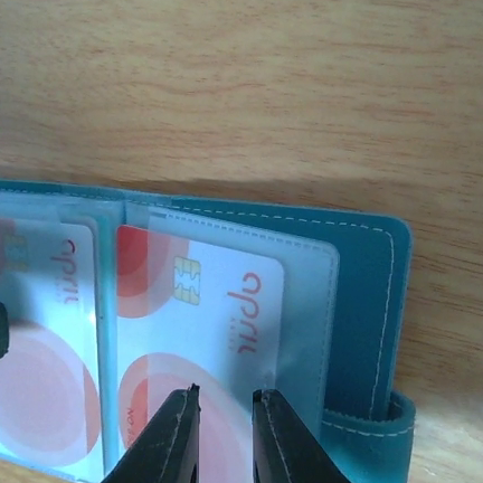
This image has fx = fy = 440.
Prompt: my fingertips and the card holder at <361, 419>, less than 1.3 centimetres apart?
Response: no

